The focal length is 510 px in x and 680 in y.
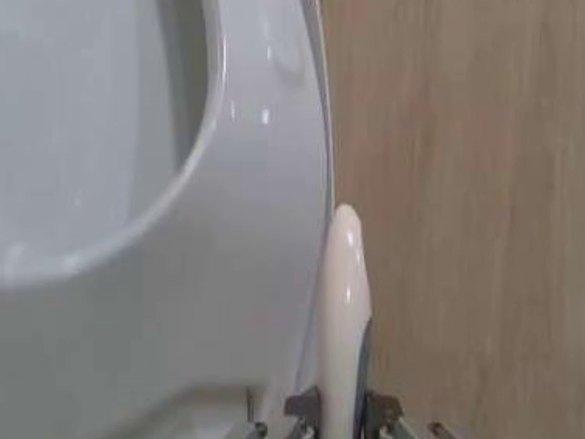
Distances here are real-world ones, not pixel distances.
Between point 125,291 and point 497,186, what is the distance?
0.460 metres

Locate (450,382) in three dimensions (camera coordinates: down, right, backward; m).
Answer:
(0.142, 0.184, -0.572)

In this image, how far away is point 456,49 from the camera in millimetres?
630

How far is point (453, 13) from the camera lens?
0.640 m

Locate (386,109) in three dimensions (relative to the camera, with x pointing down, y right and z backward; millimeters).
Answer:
(-113, 130, -693)

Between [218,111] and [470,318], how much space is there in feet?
1.321

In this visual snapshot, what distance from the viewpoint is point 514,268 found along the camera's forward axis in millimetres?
536

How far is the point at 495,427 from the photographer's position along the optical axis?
0.527 metres

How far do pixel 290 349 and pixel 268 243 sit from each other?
52mm

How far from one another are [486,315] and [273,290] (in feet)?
1.164

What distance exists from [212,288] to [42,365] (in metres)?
0.081

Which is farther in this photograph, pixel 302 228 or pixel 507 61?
pixel 507 61

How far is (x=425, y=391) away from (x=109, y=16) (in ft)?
1.507

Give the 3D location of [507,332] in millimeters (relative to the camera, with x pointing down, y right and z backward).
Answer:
(92, 235, -531)

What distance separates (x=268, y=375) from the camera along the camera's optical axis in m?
0.289

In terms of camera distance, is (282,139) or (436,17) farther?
(436,17)

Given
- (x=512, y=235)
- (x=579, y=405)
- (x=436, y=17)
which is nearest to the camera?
(x=579, y=405)

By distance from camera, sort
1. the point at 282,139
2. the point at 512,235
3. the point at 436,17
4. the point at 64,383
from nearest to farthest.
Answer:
the point at 64,383
the point at 282,139
the point at 512,235
the point at 436,17

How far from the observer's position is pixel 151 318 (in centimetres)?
23.4

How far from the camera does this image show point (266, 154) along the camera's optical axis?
28.6 centimetres

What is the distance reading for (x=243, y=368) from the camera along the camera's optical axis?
0.902ft

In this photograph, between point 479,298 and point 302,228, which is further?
point 479,298

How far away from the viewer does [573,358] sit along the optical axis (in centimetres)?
48.4
